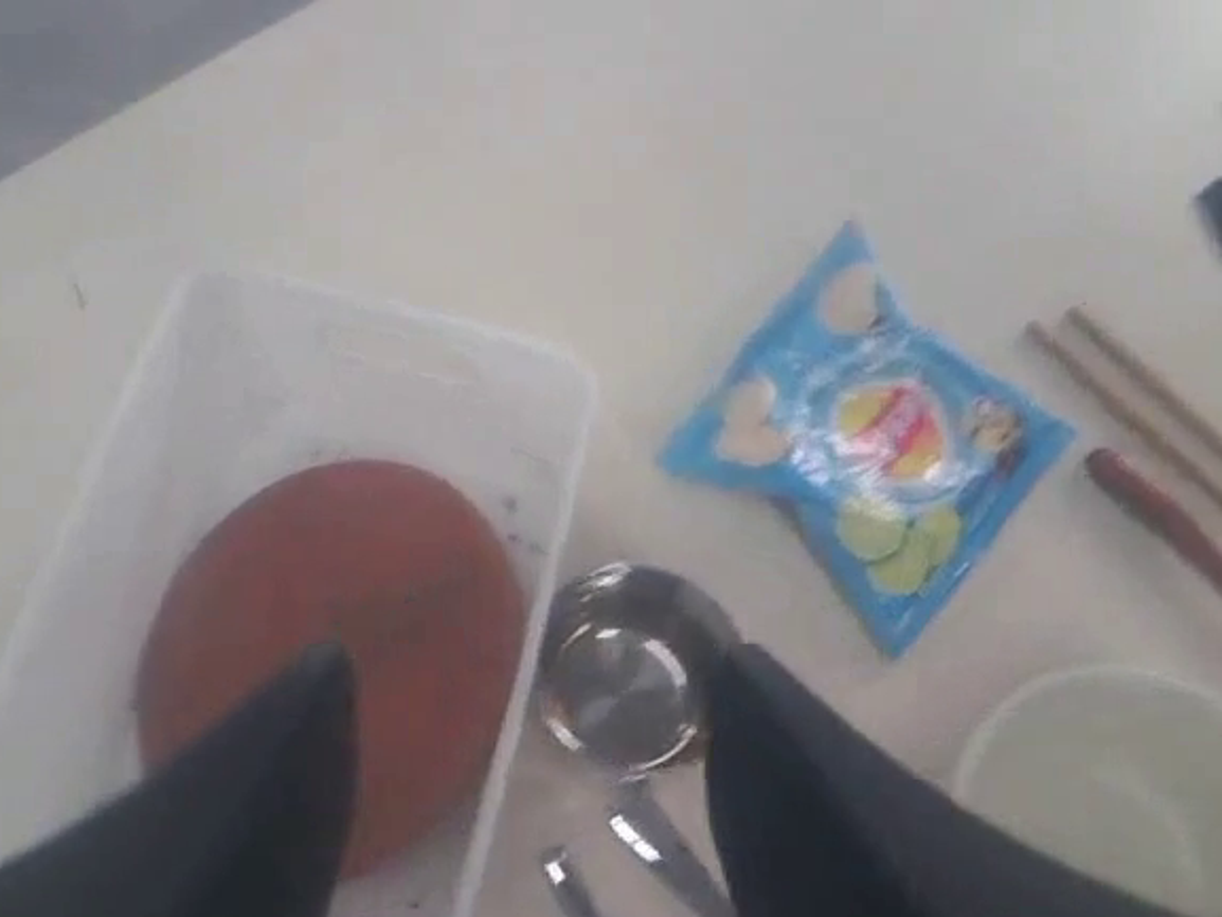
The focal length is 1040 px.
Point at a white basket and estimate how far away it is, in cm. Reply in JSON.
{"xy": [263, 380], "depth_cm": 41.2}
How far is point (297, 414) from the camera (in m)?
0.42
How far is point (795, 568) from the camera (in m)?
0.41
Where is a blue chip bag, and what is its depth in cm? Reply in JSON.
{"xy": [899, 454], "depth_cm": 39.6}
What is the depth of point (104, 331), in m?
0.45
